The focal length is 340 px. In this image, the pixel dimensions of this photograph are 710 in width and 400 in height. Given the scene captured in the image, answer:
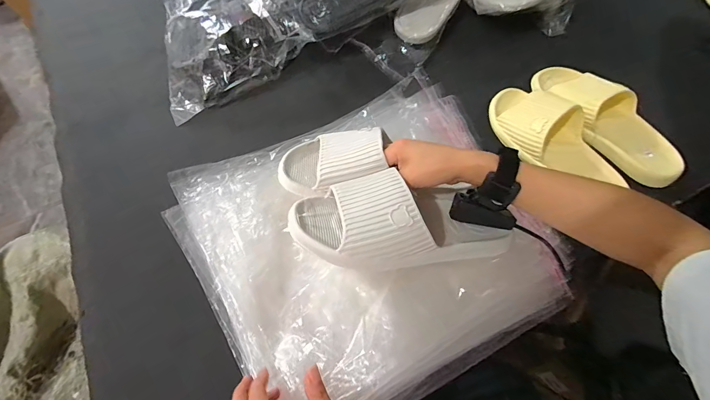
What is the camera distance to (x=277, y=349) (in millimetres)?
371

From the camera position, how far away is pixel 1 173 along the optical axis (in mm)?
1466

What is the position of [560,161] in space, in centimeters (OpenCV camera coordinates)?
(31.0, -5.8, 51.7)

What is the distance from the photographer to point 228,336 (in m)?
0.387

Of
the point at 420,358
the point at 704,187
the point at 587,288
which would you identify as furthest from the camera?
the point at 704,187

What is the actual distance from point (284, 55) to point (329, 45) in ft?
0.493

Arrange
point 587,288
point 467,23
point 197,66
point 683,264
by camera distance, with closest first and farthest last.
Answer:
point 683,264
point 197,66
point 467,23
point 587,288

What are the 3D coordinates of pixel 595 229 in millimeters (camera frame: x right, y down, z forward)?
(241, 30, 343)

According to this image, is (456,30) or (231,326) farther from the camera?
(456,30)

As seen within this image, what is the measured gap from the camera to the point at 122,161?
1.660 ft

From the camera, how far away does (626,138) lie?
544mm

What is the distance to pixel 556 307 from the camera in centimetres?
41.9

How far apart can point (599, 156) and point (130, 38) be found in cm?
83.5

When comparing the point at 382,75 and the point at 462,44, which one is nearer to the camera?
the point at 382,75

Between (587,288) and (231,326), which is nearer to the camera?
(231,326)

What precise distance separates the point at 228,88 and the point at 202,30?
100 mm

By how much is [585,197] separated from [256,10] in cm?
51.7

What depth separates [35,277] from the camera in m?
0.681

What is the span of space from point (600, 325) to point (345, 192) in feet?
2.324

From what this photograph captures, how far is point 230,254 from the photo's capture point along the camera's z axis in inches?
15.83

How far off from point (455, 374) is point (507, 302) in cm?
10.4

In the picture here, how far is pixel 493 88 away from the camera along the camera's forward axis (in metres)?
0.686

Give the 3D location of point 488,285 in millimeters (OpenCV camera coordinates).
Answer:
(156, 100, 401)
